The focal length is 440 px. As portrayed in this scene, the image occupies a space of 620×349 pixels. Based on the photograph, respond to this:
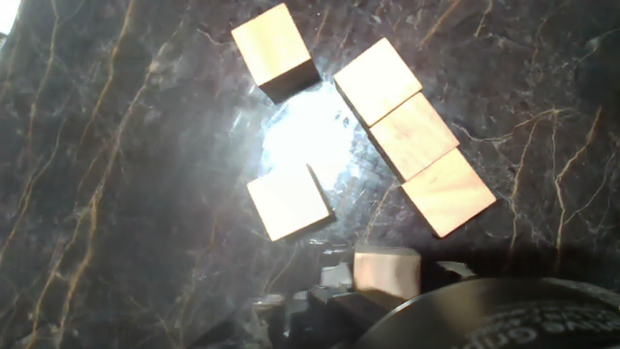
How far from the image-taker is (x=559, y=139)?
233 mm

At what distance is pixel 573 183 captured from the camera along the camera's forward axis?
0.761 feet

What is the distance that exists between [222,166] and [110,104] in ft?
0.246

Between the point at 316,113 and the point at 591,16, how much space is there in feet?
0.508

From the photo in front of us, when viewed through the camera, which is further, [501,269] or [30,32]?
[30,32]

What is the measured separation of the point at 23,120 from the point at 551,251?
30.6cm

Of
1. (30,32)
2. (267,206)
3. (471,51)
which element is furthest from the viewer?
(30,32)

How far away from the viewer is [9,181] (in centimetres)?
25.8

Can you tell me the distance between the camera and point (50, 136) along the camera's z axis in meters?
0.257

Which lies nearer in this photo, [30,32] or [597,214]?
[597,214]

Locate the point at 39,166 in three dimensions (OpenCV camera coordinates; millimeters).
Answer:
(-162, -7, 257)

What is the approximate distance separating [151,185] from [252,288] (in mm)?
82

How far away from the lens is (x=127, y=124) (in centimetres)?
25.3

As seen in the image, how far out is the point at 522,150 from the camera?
0.769 feet

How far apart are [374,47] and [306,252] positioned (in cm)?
11.4

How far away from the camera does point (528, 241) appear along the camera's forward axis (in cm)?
23.3

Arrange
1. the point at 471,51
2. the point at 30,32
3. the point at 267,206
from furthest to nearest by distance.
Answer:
1. the point at 30,32
2. the point at 471,51
3. the point at 267,206

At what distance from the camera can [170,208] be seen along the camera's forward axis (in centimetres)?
25.0

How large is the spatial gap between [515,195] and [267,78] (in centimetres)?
14.4

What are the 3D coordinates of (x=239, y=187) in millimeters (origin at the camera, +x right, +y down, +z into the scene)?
(-43, 6, 247)

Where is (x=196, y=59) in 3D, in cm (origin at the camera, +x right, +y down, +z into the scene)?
(-6.9, -6.7, 25.1)

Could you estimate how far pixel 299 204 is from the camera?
215 millimetres
